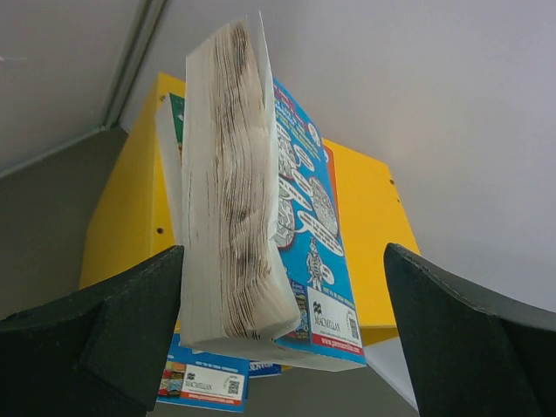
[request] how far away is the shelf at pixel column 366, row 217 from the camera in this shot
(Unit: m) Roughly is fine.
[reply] 0.40
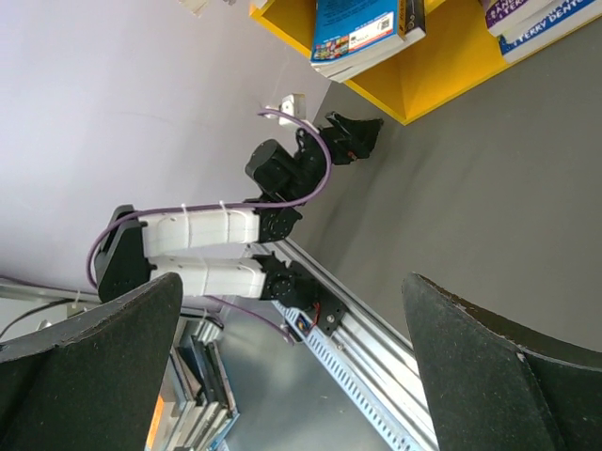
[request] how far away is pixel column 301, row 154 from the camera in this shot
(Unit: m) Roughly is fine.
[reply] 0.63
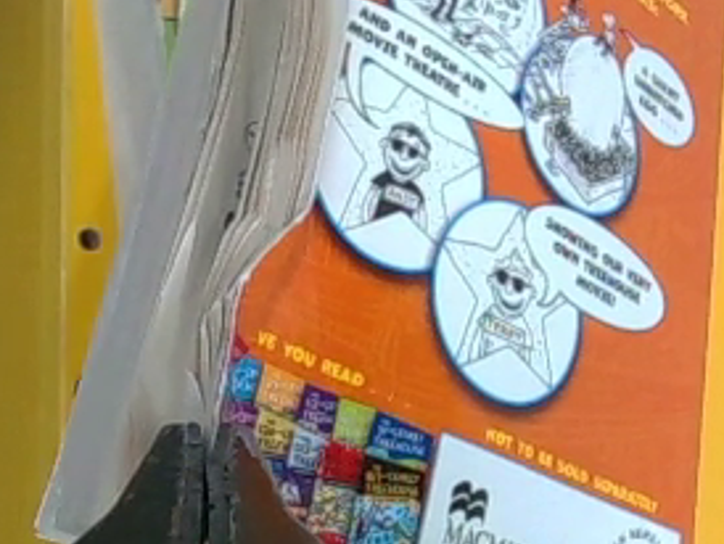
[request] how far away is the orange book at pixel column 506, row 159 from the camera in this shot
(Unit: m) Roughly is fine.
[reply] 0.22
